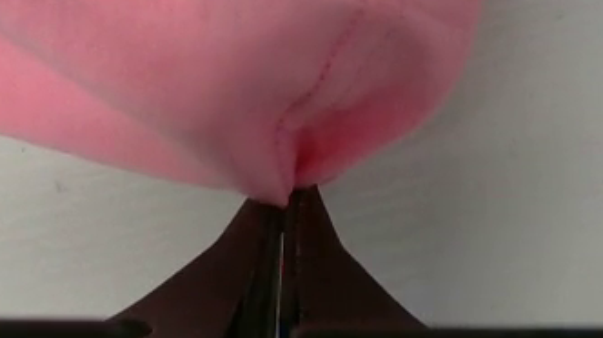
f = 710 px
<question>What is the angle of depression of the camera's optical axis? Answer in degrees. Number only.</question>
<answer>59</answer>
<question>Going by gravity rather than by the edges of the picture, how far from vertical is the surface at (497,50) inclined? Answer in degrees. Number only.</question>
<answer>90</answer>
